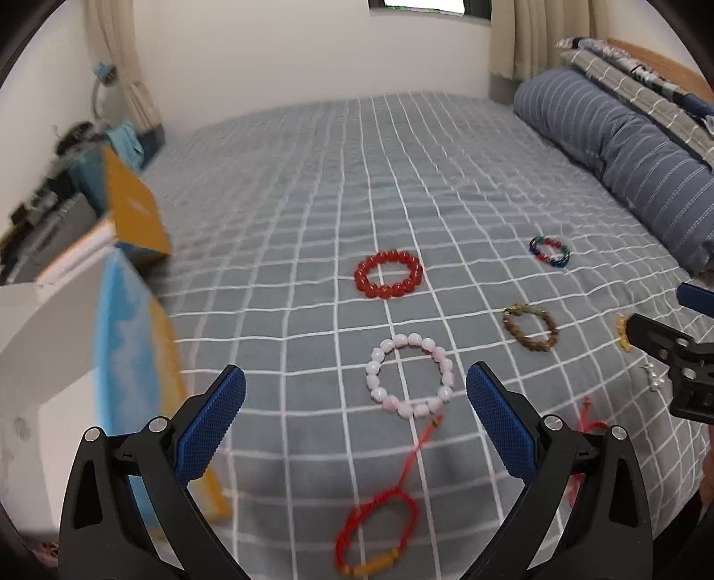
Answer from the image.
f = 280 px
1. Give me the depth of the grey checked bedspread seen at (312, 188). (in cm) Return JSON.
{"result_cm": 47.9}
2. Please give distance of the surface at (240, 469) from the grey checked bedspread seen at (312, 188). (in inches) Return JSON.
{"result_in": 17.9}
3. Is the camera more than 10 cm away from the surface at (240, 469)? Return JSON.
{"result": true}
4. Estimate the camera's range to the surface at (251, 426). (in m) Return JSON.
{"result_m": 0.192}
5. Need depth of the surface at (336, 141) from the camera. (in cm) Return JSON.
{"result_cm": 66.3}
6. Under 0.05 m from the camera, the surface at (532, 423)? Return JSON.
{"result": false}
